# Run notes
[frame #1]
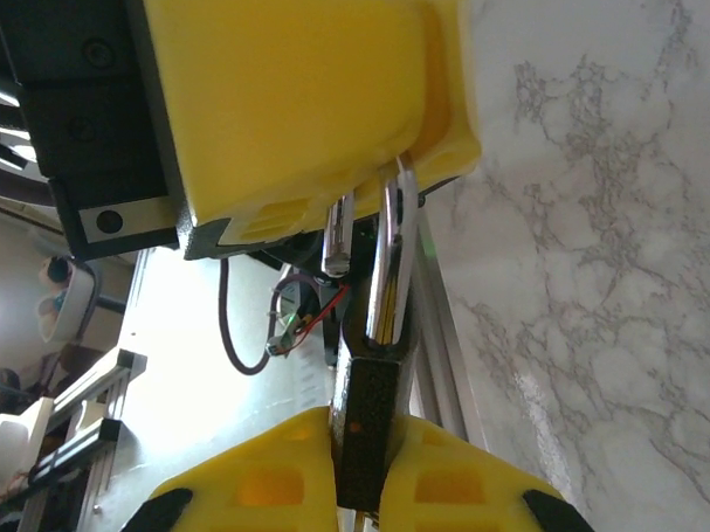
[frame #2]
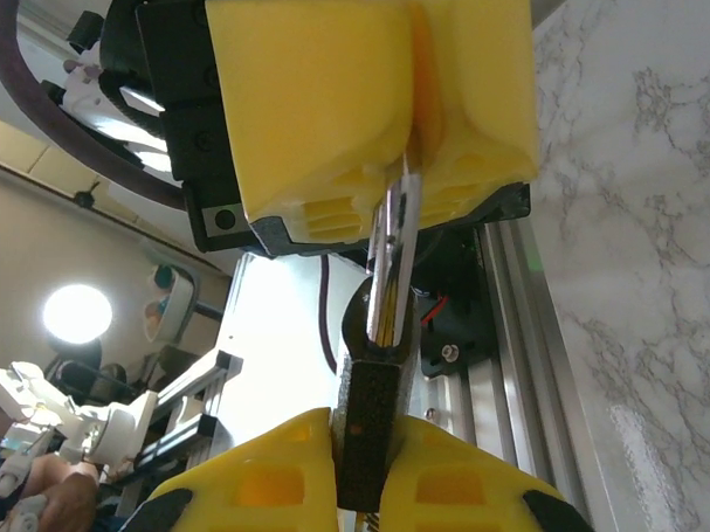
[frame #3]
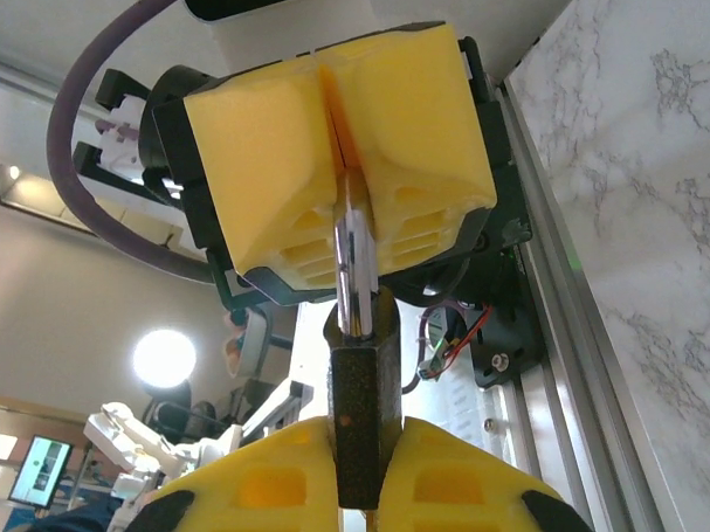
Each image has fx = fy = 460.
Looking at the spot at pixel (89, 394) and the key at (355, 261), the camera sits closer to the key at (355, 261).
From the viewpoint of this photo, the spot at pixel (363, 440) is 7.5 centimeters away.
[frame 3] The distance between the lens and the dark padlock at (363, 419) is 7.5 centimeters.
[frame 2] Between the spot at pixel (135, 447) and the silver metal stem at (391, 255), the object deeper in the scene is the spot at pixel (135, 447).
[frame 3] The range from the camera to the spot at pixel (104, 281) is 300.5 centimeters.
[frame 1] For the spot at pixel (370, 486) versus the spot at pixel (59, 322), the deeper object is the spot at pixel (59, 322).
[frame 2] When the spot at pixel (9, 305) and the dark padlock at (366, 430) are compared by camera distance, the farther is the spot at pixel (9, 305).
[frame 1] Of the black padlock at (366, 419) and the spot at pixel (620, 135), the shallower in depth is the black padlock at (366, 419).
